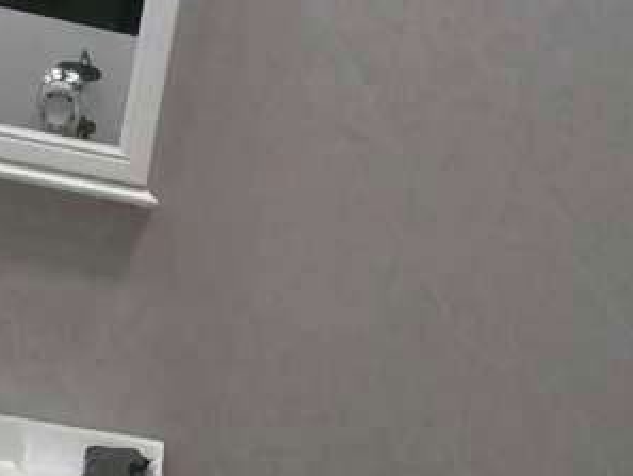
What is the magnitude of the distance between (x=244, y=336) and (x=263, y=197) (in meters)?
0.221

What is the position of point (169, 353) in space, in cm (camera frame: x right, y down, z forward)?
(-23.4, 18.2, 129.2)

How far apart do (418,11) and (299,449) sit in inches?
28.15

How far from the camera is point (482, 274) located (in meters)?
1.388

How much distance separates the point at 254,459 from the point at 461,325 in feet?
1.321

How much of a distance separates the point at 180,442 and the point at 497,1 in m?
0.857

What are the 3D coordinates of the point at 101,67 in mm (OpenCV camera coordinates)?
(-308, -242, 1189)

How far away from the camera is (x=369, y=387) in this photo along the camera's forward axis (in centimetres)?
135.8

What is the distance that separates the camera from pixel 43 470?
1.194m

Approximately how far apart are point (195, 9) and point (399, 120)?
35.9 cm

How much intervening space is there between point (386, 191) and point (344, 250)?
0.115m

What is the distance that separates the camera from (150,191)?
1.277 m

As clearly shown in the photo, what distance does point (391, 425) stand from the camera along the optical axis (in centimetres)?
136.7

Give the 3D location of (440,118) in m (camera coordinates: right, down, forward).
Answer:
(0.190, -0.184, 1.365)

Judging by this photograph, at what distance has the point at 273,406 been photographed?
4.356 feet

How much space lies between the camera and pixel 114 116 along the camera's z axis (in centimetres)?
119.2

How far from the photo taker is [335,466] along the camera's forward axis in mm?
1351

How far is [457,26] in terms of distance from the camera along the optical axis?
53.76 inches

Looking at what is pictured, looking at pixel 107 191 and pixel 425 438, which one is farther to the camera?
pixel 425 438

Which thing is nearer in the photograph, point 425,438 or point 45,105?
point 45,105
